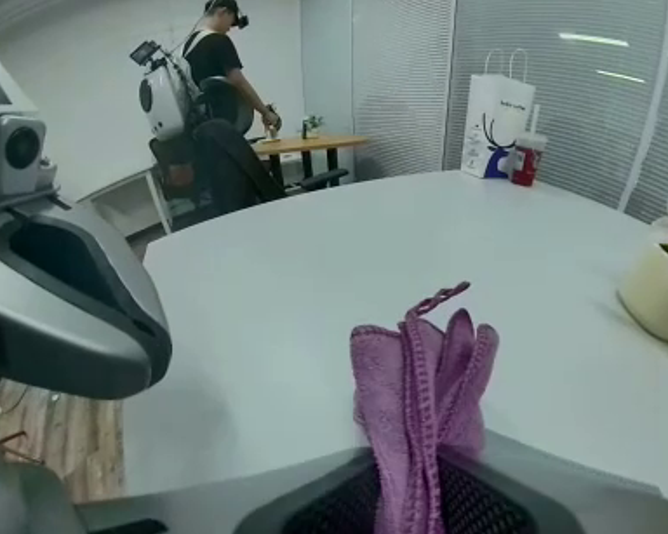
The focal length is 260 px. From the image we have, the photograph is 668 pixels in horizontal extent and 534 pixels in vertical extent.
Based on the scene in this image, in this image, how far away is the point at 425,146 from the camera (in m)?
1.73

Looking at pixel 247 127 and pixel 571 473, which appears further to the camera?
pixel 247 127

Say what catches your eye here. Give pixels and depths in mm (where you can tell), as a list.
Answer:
- person (206, 68)
- cloth (421, 392): 87 mm
- paper bag (496, 120): 587 mm

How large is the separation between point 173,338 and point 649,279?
0.47 metres

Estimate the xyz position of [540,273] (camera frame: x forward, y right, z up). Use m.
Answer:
(0.243, 0.233, 0.002)

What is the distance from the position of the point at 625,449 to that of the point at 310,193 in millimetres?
627

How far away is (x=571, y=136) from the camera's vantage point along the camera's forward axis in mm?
845

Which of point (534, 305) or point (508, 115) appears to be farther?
point (508, 115)

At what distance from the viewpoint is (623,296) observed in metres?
0.18

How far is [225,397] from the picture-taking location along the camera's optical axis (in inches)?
6.76

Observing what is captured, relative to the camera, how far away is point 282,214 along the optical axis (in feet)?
1.60

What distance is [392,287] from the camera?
9.94 inches

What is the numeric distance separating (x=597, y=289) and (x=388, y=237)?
10.79 inches

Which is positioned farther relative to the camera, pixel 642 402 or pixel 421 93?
pixel 421 93

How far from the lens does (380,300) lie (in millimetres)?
238

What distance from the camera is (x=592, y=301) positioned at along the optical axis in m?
0.19

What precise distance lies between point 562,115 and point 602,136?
0.21m

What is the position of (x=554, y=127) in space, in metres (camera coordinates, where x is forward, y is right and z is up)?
(0.912, 0.948, 0.717)
